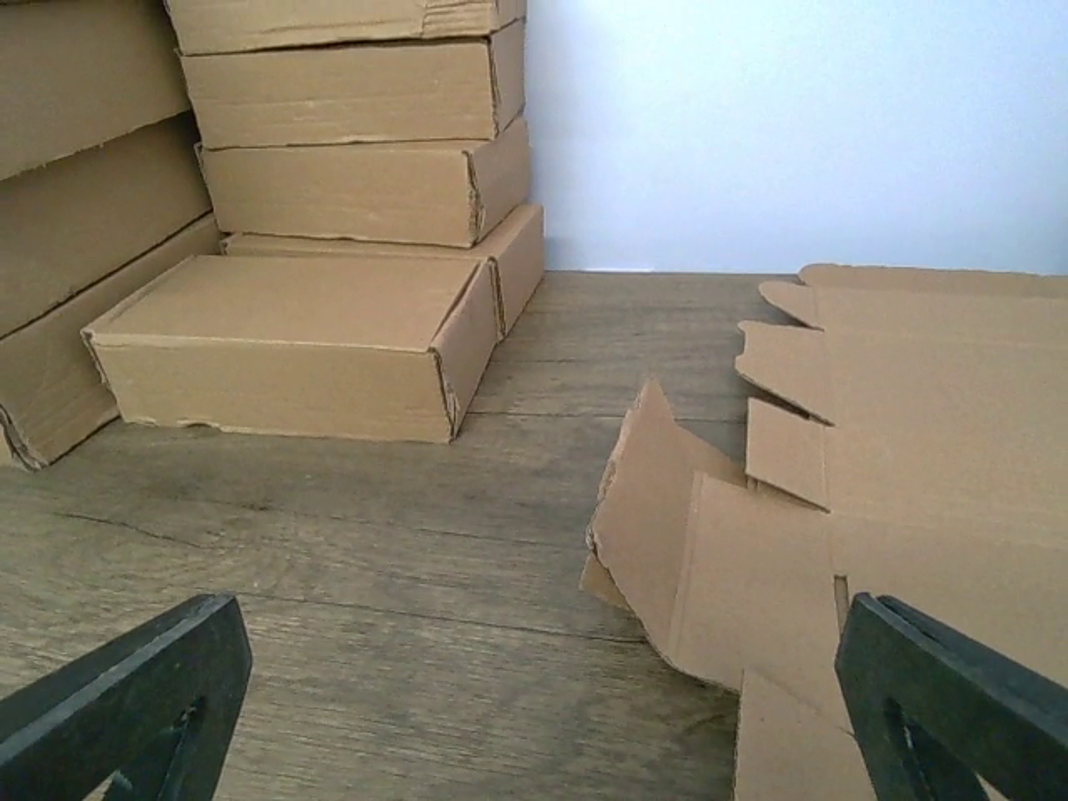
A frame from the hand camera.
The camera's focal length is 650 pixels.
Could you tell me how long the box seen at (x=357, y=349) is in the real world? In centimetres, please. 19.7
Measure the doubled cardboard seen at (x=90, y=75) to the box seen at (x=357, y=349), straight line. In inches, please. 7.8
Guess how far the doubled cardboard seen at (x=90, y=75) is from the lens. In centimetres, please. 31.8
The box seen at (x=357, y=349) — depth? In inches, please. 11.3
